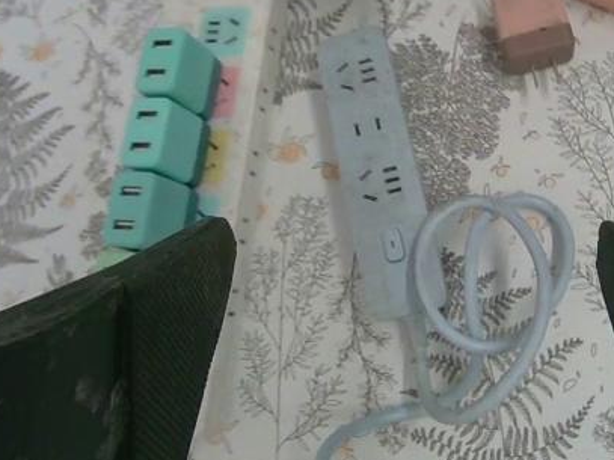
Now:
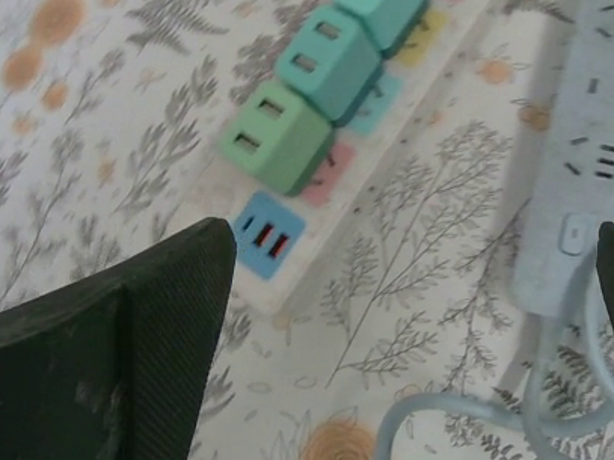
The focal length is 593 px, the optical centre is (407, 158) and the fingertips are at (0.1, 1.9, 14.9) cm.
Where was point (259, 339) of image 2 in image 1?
out of view
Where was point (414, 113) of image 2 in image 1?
[238, 216]
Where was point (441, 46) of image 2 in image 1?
[234, 155]
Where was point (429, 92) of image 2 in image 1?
[242, 194]
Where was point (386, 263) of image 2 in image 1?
[277, 342]
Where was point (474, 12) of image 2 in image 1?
[247, 118]
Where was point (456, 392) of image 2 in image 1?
[375, 411]
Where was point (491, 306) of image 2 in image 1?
[369, 331]
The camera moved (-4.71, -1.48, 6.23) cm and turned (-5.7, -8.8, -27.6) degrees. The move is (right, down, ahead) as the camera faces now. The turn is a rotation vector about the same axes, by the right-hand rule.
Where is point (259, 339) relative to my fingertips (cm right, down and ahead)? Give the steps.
Match in image 1: out of view, so can't triangulate
Depth by eye ~ 30.7 cm
Right of the camera = (x - centre x) * depth / focal length = (259 - 407) * 30.7 / 593 = -7.7 cm
Down from the camera = (y - centre y) * depth / focal length = (339 - 158) * 30.7 / 593 = 9.4 cm
From the fingertips = (right, down, depth) - fingertips = (-7.7, 9.4, 30.7) - (0.1, 1.9, 14.9) = (-7.8, 7.5, 15.8) cm
Between the fingers? no
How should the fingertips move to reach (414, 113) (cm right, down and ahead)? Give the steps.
Match in image 1: (238, 216)
Lens distortion: small
Corrected for the turn = (238, 216) rotated by (5.7, 8.8, 27.6) degrees = (336, 97)
Parallax in x = 336 - 414 = -78 px
Pixels from centre = 336 - 407 = -71 px
Depth = (focal length * move right - pixels from centre * move ahead) / parallax = (593 * (-4.71) - (-71) * 6.23) / (-78) = (-2793.03 - (-442.33)) / (-78) = -2350.7 / (-78) = 30.1 cm
Right of the camera = (x - centre x) * depth / focal length = (414 - 407) * 30.1 / 593 = 0.4 cm
Down from the camera = (y - centre y) * depth / focal length = (113 - 158) * 30.1 / 593 = -2.3 cm
From the fingertips = (right, down, depth) - fingertips = (0.4, -2.3, 30.1) - (0.1, 1.9, 14.9) = (0.3, -4.2, 15.2) cm
Between the fingers? no
